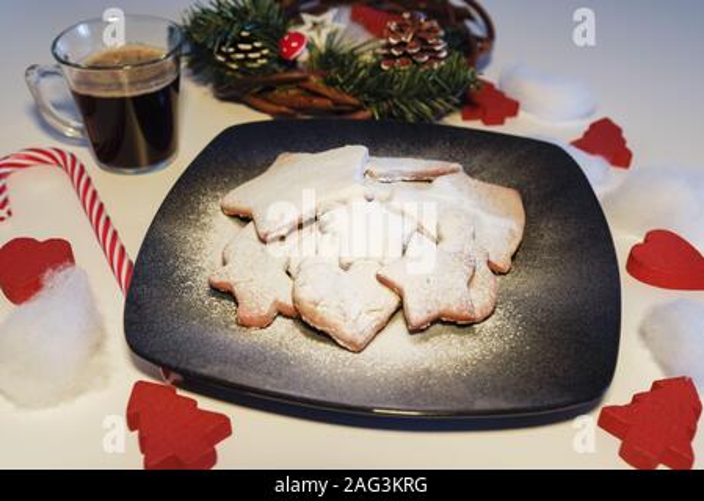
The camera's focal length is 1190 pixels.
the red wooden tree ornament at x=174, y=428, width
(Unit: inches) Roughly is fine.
2in.
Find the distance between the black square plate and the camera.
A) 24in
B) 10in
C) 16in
A
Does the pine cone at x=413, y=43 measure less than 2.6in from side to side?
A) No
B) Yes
B
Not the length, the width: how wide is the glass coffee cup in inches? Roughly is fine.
4in.
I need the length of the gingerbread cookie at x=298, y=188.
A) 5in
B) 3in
B
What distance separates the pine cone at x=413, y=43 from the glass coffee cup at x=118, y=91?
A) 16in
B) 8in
B
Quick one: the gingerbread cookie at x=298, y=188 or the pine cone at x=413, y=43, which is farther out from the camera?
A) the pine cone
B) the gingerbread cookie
A
